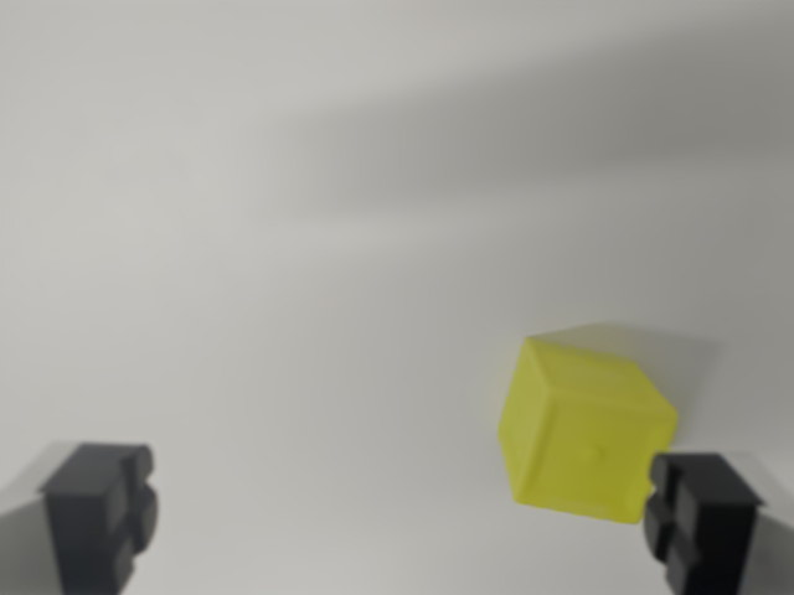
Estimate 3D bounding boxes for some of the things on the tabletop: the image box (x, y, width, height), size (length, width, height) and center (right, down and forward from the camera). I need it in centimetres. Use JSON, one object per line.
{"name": "yellow cube", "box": [499, 338, 178, 185], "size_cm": [5.6, 5.5, 5.5], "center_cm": [7.8, 5.5, 27.6]}

